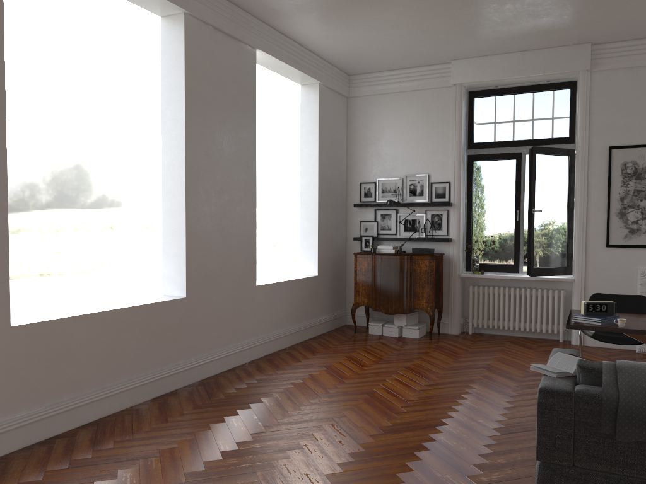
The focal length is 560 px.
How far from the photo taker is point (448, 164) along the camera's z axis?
826 cm

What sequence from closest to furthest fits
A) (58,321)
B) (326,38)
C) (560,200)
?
1. (58,321)
2. (326,38)
3. (560,200)

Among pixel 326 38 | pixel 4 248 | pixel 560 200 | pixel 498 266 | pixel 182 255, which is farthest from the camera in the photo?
pixel 498 266

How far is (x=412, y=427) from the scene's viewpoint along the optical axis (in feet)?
14.5

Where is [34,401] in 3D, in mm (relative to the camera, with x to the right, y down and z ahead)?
(-2096, 1073, 4062)

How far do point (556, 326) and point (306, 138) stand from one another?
4.42 meters

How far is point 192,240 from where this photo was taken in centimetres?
561

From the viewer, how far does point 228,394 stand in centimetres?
526

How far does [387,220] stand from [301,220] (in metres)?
1.40

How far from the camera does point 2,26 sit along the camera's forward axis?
3777mm

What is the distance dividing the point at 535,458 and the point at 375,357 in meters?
3.08

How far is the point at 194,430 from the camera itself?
4338 mm

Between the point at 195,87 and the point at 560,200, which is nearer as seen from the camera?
the point at 195,87

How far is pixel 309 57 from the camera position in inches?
301

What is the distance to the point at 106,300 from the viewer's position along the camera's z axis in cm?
1502

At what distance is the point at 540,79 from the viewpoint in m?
7.80

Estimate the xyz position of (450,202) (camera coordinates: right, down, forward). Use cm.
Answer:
(185, -75, 812)

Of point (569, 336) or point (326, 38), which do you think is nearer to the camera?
point (326, 38)

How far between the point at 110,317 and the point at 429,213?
5.14m

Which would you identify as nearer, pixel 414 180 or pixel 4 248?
pixel 4 248

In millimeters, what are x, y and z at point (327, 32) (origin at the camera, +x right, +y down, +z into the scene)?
(51, -2751, 6931)

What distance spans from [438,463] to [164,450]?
1.90 m

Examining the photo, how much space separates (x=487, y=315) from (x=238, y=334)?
12.8ft
